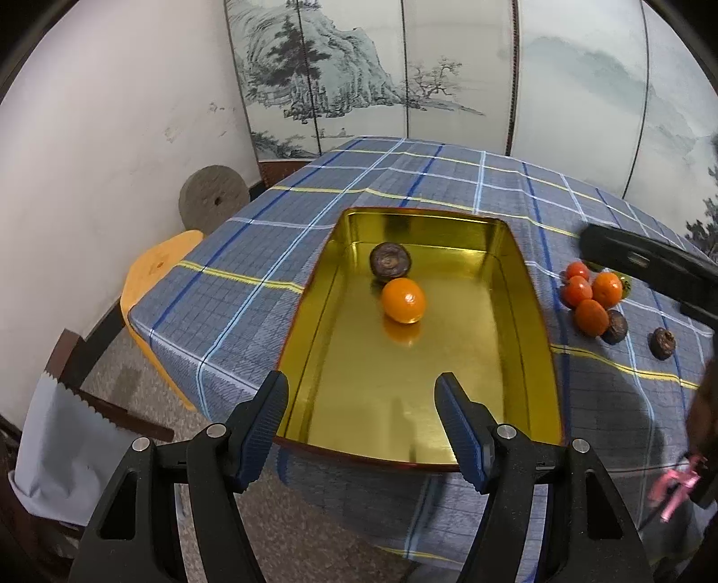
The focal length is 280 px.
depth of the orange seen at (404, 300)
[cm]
about 21.6 centimeters
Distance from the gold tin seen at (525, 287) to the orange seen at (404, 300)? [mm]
about 105 millimeters
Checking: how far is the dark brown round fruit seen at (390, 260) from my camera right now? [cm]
about 25.4 centimeters
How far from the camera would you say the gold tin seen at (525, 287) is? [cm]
about 20.1 centimeters
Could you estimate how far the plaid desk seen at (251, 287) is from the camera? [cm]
about 28.0 centimeters
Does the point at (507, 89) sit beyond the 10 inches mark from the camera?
yes
